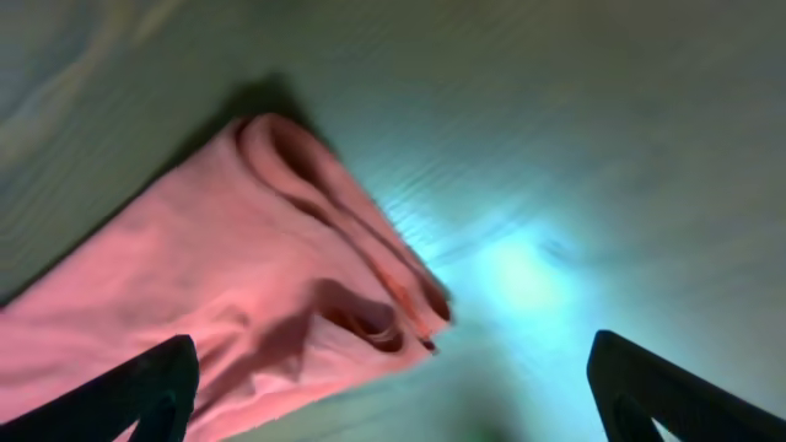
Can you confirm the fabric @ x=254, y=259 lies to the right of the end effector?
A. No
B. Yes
A

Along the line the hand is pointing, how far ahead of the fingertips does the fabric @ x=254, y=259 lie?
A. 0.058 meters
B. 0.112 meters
B

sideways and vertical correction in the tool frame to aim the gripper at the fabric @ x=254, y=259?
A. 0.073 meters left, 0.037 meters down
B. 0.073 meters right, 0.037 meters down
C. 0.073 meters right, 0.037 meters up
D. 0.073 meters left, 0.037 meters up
A

